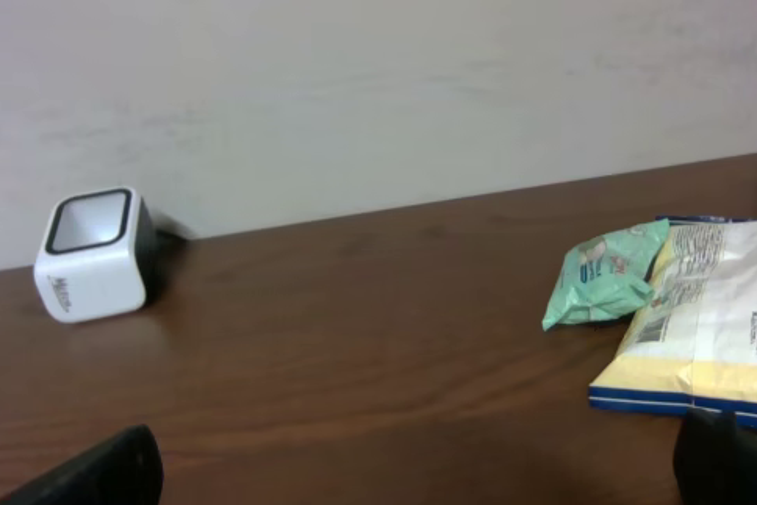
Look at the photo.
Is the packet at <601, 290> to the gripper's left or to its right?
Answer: My answer: right.
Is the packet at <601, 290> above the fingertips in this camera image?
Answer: Yep.
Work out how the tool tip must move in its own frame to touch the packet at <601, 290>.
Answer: It's 5.5 inches right, 3.5 inches down and 10.3 inches forward.
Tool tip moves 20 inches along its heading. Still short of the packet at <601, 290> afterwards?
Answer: nope
